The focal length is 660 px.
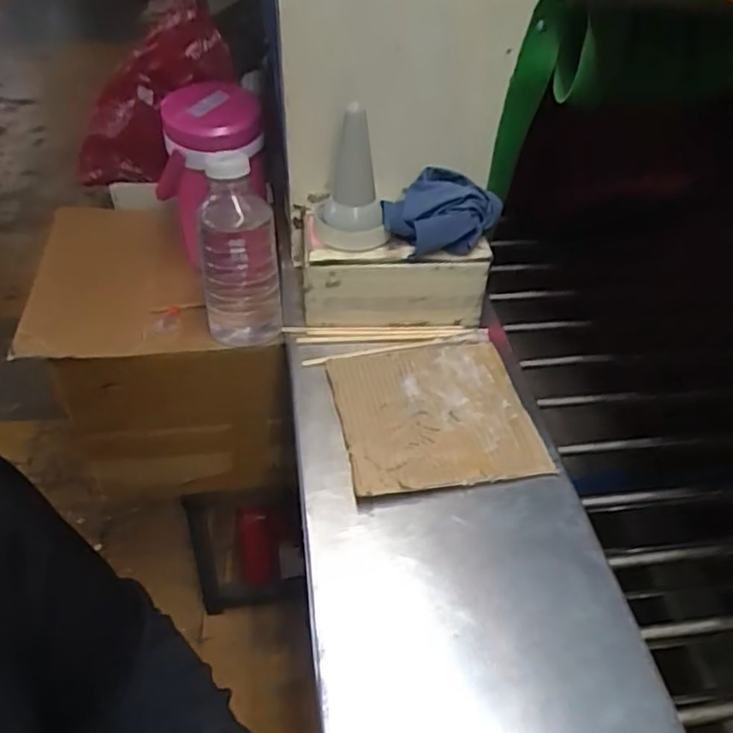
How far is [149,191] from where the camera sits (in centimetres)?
101.6

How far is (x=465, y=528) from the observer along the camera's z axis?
0.544 metres

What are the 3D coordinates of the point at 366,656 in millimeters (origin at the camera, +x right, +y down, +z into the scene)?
(0, 202, 459)

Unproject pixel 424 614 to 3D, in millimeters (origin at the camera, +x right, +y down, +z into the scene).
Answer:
(42, 181, 482)

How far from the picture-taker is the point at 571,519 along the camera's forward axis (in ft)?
1.826

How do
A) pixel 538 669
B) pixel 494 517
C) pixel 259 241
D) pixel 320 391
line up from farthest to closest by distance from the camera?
pixel 259 241, pixel 320 391, pixel 494 517, pixel 538 669

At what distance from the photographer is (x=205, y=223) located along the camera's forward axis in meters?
0.765

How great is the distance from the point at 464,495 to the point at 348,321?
9.72 inches

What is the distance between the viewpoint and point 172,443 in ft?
3.036

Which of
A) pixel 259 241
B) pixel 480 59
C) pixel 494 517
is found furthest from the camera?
pixel 480 59

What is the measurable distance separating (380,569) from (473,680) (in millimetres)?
105

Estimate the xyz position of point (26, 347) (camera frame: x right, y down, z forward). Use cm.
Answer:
(-41.7, -2.3, 82.1)

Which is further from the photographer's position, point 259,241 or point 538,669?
point 259,241

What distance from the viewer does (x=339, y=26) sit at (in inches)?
29.53

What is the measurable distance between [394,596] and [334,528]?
7.8 cm

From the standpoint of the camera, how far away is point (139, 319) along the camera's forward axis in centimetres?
87.0

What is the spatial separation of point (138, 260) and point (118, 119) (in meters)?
0.233

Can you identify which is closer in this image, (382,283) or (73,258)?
(382,283)

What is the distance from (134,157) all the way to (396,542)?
77.6 cm

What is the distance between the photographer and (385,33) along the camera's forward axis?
78.0 cm

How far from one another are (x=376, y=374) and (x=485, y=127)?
0.588 m

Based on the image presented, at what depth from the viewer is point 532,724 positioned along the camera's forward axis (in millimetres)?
429

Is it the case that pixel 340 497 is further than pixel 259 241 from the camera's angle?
No
